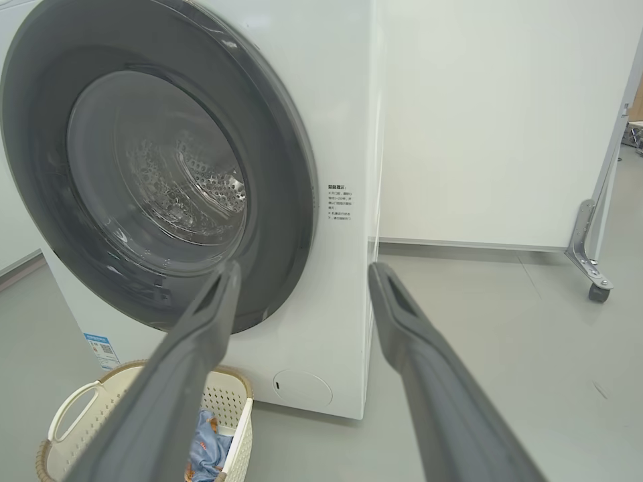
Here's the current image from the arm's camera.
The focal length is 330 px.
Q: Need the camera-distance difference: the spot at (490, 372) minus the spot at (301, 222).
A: Something like 32.8 cm.
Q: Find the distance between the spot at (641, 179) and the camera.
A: 174.9 cm or so.
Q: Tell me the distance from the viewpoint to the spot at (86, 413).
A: Depth: 48.4 cm.
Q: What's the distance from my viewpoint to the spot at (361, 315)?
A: Its depth is about 46.6 cm.
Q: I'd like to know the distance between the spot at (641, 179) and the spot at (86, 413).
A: Roughly 241.7 cm in a straight line.
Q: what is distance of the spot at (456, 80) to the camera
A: Around 84.1 cm.
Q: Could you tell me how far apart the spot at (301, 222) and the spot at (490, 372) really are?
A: approx 57.2 cm
